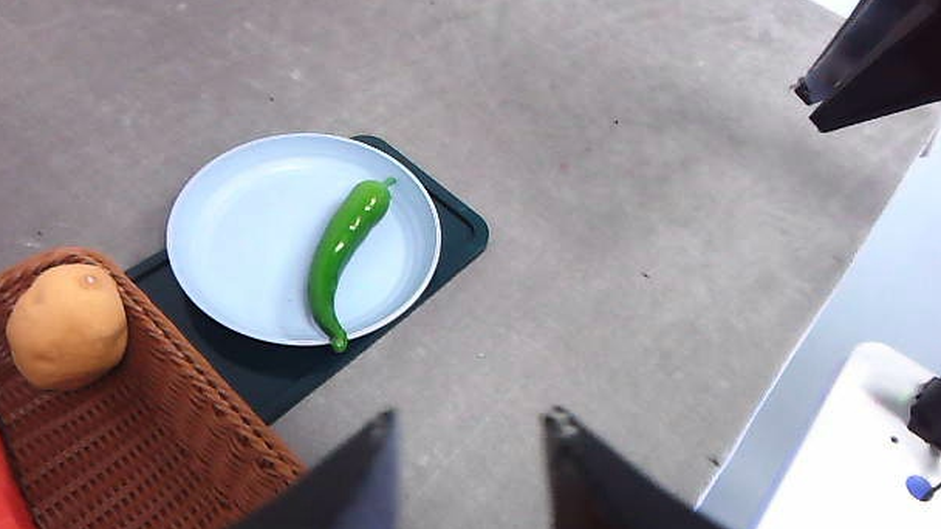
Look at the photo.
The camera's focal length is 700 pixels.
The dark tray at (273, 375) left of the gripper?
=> yes
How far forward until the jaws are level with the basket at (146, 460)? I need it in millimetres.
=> 252mm
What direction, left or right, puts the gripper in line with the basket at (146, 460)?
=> left
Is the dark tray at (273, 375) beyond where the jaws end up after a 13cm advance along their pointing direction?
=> yes
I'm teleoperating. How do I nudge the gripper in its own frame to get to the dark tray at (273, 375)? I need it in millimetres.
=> 138mm left, 154mm down, 321mm forward
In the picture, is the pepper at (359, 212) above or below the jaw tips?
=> above
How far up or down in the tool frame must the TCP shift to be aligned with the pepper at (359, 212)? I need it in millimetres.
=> 63mm down
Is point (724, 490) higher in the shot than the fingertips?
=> no
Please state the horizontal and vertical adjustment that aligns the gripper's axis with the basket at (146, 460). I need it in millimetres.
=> 199mm left, 176mm down
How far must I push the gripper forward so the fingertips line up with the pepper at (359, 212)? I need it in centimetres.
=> 41.8cm
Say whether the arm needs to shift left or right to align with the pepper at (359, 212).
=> left
